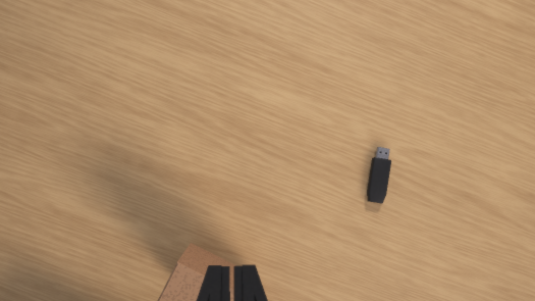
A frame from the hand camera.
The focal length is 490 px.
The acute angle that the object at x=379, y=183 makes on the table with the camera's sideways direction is 81 degrees.
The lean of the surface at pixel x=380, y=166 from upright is 90 degrees.
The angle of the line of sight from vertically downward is 6 degrees.
